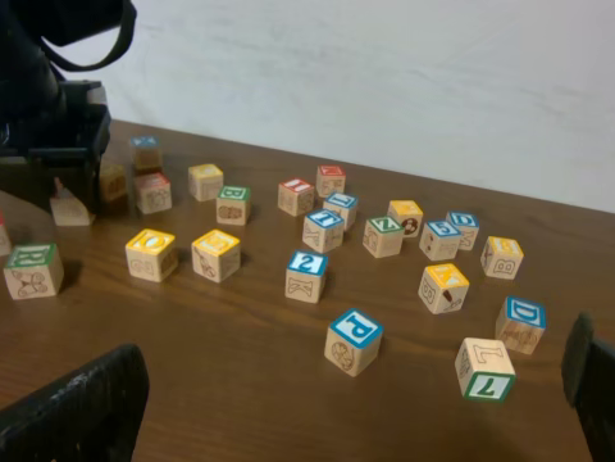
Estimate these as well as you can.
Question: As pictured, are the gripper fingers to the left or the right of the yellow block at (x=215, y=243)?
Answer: right

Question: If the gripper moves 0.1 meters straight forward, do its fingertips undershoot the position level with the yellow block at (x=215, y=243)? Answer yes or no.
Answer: Yes

